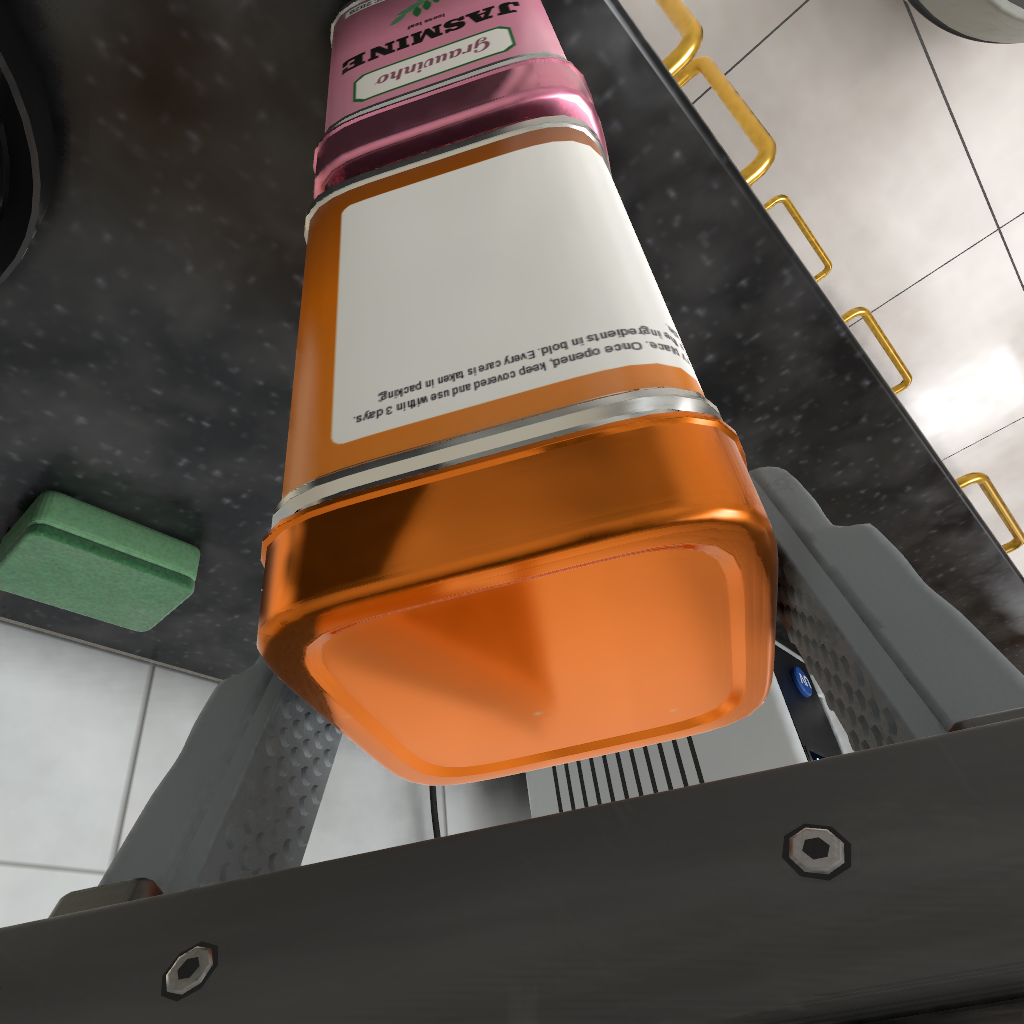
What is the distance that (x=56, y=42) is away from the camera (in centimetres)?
25.3

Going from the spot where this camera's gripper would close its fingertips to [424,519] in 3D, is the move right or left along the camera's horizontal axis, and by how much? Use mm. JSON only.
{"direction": "left", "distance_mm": 17}

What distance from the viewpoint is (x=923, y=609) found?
0.303 ft

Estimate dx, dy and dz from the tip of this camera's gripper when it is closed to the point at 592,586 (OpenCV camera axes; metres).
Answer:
(0.006, -0.001, -0.049)

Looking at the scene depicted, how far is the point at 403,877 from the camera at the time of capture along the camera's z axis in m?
0.062

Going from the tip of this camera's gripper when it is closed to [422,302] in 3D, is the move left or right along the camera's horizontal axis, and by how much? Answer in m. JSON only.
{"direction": "left", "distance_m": 0.022}

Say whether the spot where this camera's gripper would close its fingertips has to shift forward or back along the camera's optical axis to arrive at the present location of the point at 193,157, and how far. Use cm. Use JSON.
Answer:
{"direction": "forward", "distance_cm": 13.5}

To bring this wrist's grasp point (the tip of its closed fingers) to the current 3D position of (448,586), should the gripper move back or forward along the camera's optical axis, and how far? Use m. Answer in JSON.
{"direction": "back", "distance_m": 0.055}

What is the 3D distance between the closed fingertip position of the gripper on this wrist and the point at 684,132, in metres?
0.234

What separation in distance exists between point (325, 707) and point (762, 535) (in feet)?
0.239

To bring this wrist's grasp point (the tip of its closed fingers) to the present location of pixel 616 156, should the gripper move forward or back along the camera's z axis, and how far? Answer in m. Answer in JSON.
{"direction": "forward", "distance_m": 0.155}

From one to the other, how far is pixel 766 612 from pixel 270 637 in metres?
0.073

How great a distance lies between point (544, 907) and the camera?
56 millimetres

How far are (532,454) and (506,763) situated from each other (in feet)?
0.248

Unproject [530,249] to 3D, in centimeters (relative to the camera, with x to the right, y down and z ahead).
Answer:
(0.3, -4.8, 13.6)

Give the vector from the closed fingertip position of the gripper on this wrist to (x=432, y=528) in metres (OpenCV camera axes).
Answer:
(-0.016, -0.010, -0.052)

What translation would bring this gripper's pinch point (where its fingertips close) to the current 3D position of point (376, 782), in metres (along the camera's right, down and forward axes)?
(-0.128, 0.232, 0.515)

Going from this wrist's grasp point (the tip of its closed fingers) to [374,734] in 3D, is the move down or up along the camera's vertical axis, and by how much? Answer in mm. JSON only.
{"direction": "down", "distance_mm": 27}

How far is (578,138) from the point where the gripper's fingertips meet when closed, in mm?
94

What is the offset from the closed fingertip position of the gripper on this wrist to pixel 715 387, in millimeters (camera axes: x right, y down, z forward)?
(109, -82, 263)
